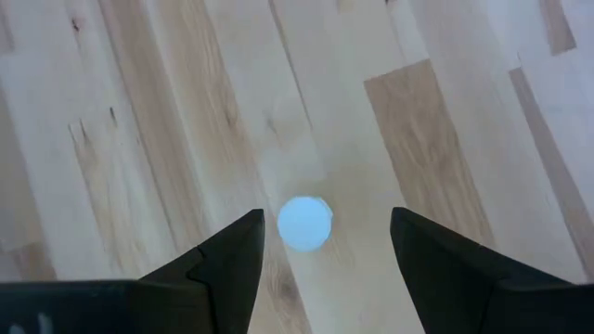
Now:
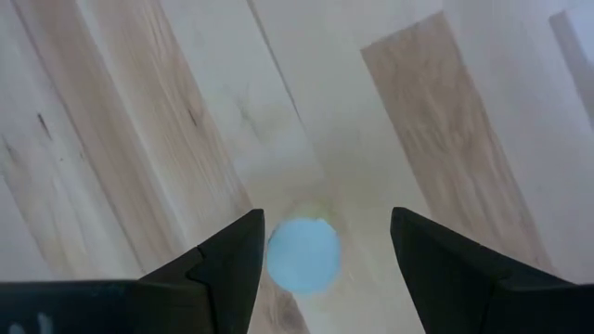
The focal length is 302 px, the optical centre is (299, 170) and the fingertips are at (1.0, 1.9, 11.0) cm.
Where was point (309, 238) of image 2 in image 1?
[309, 211]
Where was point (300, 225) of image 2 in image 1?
[303, 203]
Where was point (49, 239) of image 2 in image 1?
[103, 210]
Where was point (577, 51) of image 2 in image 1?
[531, 99]
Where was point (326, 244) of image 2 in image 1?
[321, 216]
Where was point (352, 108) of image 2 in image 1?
[353, 125]
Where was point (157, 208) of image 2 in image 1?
[192, 190]
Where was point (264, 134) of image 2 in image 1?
[283, 139]
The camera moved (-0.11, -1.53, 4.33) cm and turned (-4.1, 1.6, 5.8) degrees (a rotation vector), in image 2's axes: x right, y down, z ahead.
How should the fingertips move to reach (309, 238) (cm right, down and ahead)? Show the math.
Match in image 1: (309, 211)
Lens distortion: small
Corrected for the turn = (309, 211) rotated by (4.1, -1.6, -5.8) degrees = (304, 188)
Parallax in y = 188 - 238 = -50 px
Pixels from centre = 188 - 170 = 18 px
Depth = (focal length × move down - pixels from centre × move ahead) / parallax = (302 × (-1.53) - 18 × 4.33) / (-50) = (-462.06 - 77.94) / (-50) = -540 / (-50) = 10.8 cm
Right of the camera = (x - centre x) × depth / focal length = (309 - 299) × 10.8 / 302 = 0.4 cm
Down from the camera = (y - centre y) × depth / focal length = (238 - 170) × 10.8 / 302 = 2.4 cm
Offset = (right, down, depth) - fingertips = (0.4, 2.4, 10.8) - (1.0, 1.9, 11.0) = (-0.6, 0.5, -0.2) cm
Would closing now pinch that exact spot? yes
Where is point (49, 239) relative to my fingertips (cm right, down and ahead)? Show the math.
Match in image 1: (103, 210)
Lens distortion: small
Corrected for the turn = (103, 210) rotated by (4.1, -1.6, -5.8) degrees = (97, 209)
Parallax in x = 97 - 49 = 48 px
Pixels from centre = 97 - 299 = -202 px
Depth = (focal length × move right - pixels from centre × move ahead) / parallax = (302 × (-0.11) - (-202) × 4.33) / 48 = (-33.22 - (-874.66)) / 48 = 841.44 / 48 = 17.5 cm
Right of the camera ≈ -14.7 cm
Down from the camera ≈ 4.1 cm
Offset = (right, down, depth) - fingertips = (-14.7, 4.1, 17.5) - (1.0, 1.9, 11.0) = (-15.7, 2.2, 6.5) cm
Would closing now pinch that exact spot? no
